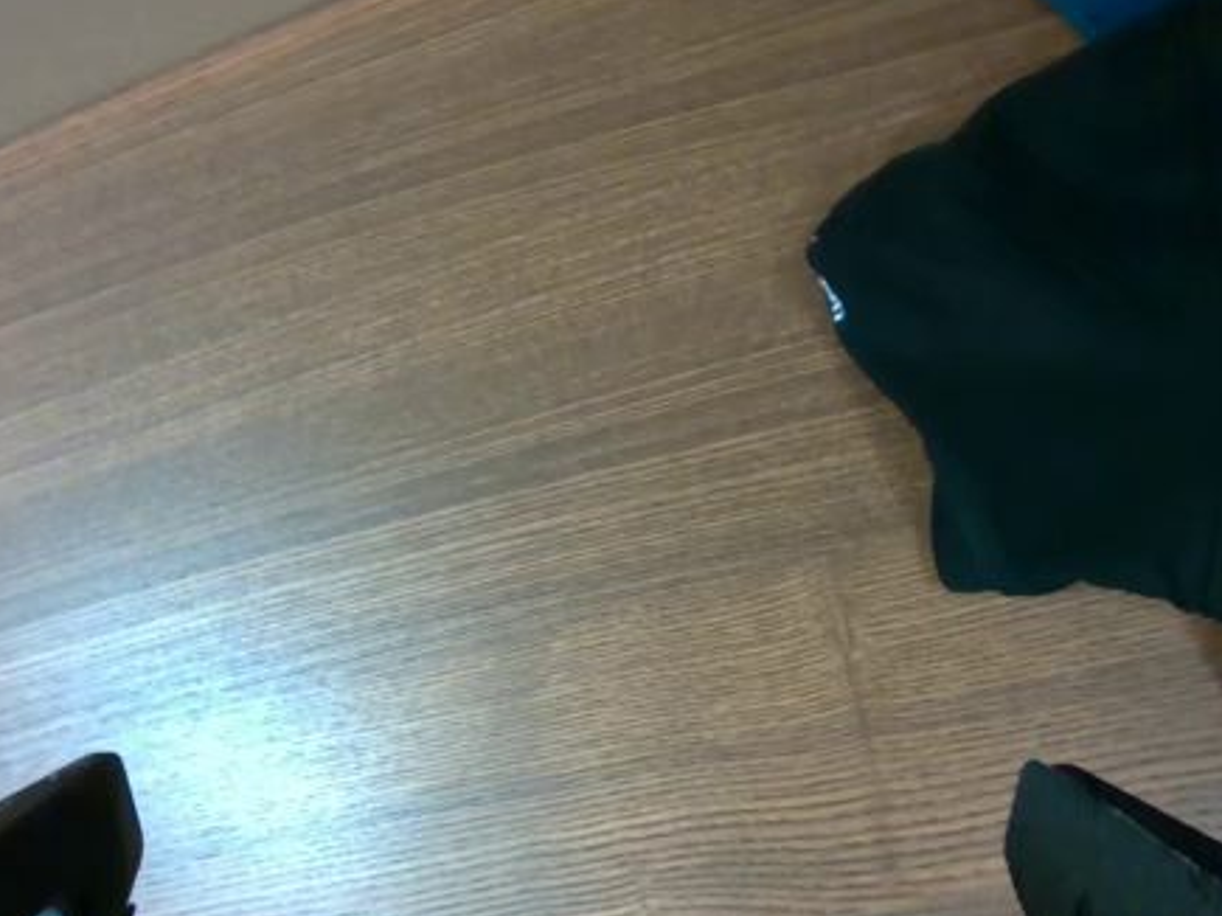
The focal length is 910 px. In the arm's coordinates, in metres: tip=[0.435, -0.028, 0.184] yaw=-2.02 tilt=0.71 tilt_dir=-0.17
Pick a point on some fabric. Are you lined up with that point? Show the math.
Fabric: at (1158, 279)
Spot straight below the gripper: (739, 741)
Error right in the picture: about 0.124 m
Error up in the picture: about 0.129 m
Picture right, in the arm's axes = (cos(yaw), sin(yaw)) = (cos(-2.02), sin(-2.02)) = (-0.434, -0.901)
Picture up, in the arm's axes = (-sin(yaw), cos(yaw)) = (0.901, -0.434)
Move = error right * picture right + error up * picture up = 0.124 * (-0.434, -0.901) + 0.129 * (0.901, -0.434) = (0.062, -0.168) m
New position = tip + move = (0.435, -0.028) + (0.062, -0.168) = (0.497, -0.196) m
Distance to move = sqrt(0.062^2 + (-0.168)^2) = 0.179 m
Lined up (within 0.02 m)? 0.179 >= 0.02, so no
